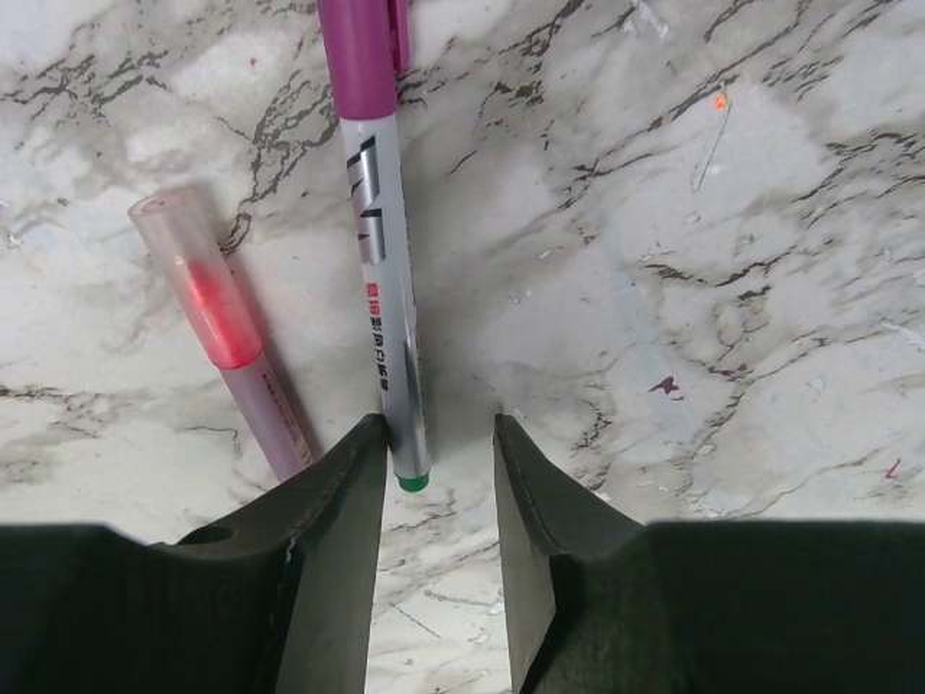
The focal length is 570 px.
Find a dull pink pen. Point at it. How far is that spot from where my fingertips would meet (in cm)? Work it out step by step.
Where the fingertips would meet: pixel (441, 426), depth ≈ 14.9 cm
Dull pink pen: pixel (268, 412), depth ≈ 14.1 cm
Forward = object depth - fingertip depth = 14.1 - 14.9 = -0.8 cm
Right of the fingertips ≈ -4.3 cm
Down from the fingertips ≈ -0.4 cm
Straight-line distance = sqrt(forward^2 + right^2 + down^2) = sqrt((-0.8)^2 + (-4.3)^2 + (-0.4)^2) = 4.4 cm
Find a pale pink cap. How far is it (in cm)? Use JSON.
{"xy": [194, 282], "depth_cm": 12.0}
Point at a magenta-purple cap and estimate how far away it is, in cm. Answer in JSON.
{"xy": [362, 52], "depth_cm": 9.1}
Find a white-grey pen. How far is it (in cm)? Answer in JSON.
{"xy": [382, 318], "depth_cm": 12.2}
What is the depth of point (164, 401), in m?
0.153
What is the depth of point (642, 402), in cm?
14.9
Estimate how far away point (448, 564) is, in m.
0.196
